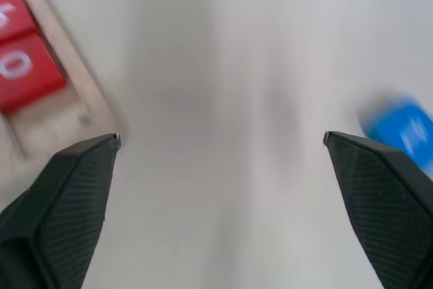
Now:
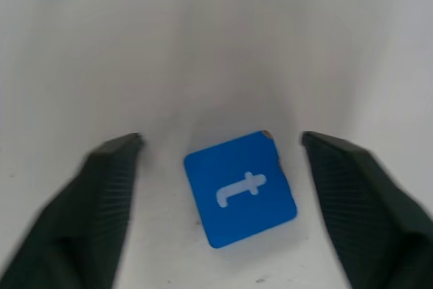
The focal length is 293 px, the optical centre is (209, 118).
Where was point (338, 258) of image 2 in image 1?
on the gripper
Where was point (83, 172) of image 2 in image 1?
on the gripper
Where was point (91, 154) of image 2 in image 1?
on the gripper
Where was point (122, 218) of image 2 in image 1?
on the gripper
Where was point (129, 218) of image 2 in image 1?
on the gripper
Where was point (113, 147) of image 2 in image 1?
on the gripper
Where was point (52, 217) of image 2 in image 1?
on the gripper
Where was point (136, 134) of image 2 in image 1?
on the gripper
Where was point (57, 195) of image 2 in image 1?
on the gripper
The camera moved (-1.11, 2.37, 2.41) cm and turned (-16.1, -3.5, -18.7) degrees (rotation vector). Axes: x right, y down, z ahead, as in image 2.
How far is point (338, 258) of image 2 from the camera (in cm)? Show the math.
Same point in image 1: it moves with the camera, so can't triangulate
Depth ≈ 7.6 cm
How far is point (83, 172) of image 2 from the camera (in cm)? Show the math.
Same point in image 1: it moves with the camera, so can't triangulate
Depth ≈ 6.9 cm
